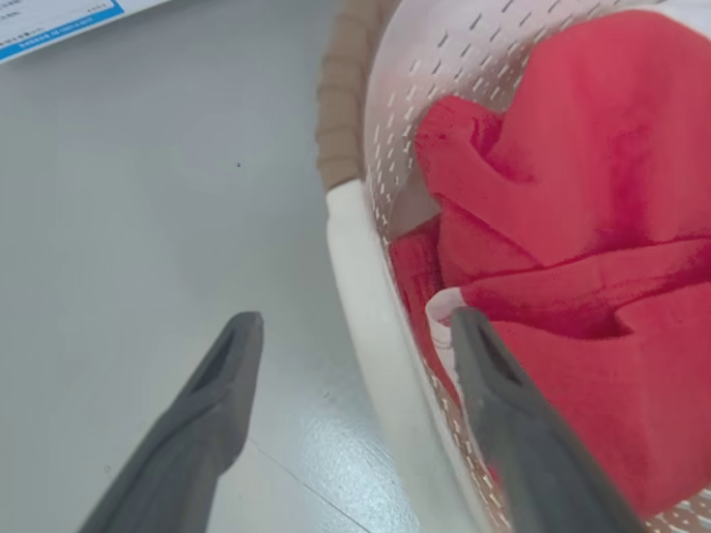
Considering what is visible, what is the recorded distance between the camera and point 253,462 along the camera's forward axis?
252 millimetres

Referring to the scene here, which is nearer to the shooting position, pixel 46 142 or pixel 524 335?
pixel 524 335

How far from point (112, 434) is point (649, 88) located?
296 millimetres

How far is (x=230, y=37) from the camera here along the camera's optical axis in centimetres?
24.8

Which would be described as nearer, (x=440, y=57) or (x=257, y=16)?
(x=440, y=57)

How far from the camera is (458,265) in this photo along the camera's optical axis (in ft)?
0.58

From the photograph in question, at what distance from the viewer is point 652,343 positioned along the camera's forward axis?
0.517 feet

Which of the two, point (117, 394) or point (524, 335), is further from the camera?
point (117, 394)

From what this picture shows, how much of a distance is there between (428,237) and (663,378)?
9.7 cm

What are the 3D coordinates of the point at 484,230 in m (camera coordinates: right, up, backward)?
(0.046, 0.013, -0.168)

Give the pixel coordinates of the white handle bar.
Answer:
(367, 306)

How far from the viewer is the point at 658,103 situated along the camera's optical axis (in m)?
0.17

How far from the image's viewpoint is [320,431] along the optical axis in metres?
0.25

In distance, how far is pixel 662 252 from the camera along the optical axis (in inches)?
6.46

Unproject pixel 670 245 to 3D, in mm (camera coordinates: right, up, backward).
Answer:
(114, 8, -165)

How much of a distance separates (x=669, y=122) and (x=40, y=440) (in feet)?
1.08

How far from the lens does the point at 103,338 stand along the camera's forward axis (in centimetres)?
25.0

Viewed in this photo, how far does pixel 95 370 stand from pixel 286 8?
0.721ft
